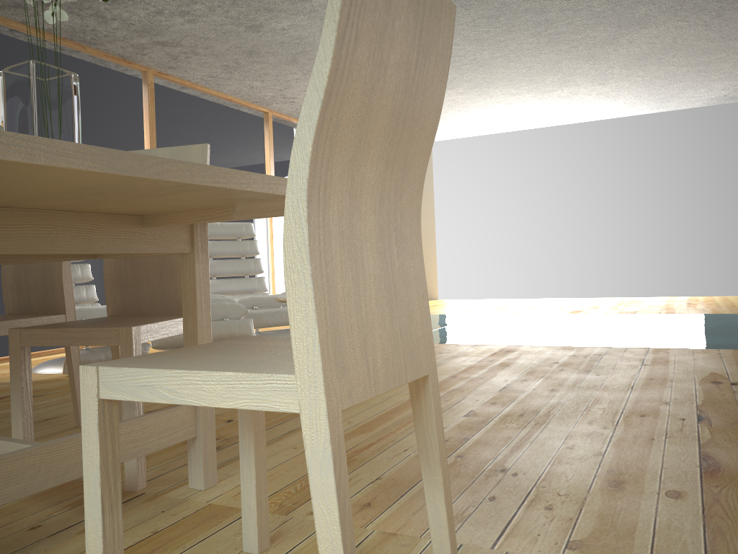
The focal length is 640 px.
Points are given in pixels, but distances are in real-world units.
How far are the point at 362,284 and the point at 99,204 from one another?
65 cm

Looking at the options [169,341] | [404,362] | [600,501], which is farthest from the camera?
[169,341]

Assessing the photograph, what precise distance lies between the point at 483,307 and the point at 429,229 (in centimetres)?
235

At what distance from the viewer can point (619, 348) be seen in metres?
3.94

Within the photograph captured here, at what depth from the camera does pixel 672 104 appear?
26.4 ft

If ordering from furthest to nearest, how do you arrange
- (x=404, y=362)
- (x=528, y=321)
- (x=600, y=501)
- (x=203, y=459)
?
(x=528, y=321) → (x=203, y=459) → (x=600, y=501) → (x=404, y=362)

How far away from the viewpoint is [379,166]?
0.97 metres

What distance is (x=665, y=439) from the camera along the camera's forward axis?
1980mm

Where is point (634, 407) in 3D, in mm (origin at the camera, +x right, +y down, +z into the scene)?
(1000, 565, 2406)

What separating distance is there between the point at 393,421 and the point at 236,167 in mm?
5087

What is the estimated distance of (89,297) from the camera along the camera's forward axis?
14.5ft

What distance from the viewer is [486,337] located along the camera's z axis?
4767mm

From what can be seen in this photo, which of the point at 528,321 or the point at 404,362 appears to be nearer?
the point at 404,362

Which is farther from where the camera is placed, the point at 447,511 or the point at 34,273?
the point at 34,273

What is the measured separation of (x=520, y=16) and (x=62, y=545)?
15.4 feet

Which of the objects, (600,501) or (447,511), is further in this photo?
(600,501)

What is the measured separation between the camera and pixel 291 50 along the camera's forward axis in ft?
18.1

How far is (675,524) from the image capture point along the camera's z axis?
1357mm

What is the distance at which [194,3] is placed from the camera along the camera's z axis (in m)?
4.47

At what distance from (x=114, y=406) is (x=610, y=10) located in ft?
16.3

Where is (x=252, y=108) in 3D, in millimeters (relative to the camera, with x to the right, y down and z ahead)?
(-1319, -1690, 7240)

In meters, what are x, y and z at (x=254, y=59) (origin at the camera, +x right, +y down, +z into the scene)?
(-1.02, -1.77, 5.70)

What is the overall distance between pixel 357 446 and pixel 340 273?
131 cm
